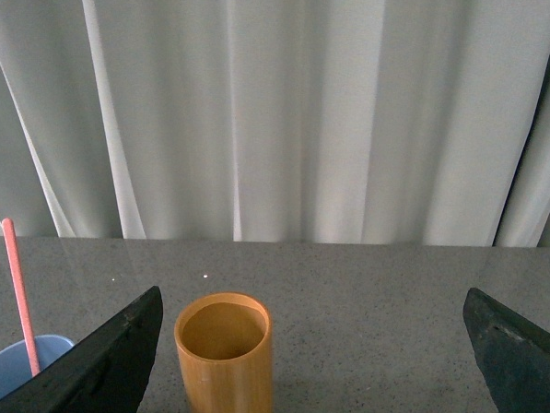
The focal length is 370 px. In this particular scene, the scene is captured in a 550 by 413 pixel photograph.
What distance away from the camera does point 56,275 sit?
573mm

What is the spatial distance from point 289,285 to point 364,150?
0.754ft

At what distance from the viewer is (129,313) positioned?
0.085 m

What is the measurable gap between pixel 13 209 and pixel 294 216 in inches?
19.77

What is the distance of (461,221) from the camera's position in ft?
2.007

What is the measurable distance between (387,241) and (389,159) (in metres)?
0.158

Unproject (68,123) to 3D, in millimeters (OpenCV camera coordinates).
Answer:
(-321, -130, 570)

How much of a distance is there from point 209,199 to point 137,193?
4.70 inches

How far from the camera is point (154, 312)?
9.4cm

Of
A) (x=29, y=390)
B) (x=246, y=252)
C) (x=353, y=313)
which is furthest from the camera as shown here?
(x=246, y=252)

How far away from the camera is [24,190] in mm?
642

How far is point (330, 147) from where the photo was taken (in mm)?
565

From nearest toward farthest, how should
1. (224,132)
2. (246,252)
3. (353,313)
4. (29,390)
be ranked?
(29,390) → (353,313) → (224,132) → (246,252)

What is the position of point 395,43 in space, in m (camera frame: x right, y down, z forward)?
(0.158, -0.213, 0.481)

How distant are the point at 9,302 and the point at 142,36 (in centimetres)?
42.2

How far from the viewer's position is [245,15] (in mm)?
464

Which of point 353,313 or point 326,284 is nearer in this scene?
point 353,313

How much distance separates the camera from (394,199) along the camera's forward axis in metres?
0.601

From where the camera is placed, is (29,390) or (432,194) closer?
(29,390)

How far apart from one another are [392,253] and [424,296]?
0.105 meters

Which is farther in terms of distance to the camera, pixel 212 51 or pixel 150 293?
pixel 212 51

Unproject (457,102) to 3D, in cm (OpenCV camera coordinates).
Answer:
(26.1, -14.8, 52.5)

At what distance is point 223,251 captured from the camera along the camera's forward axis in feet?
2.047
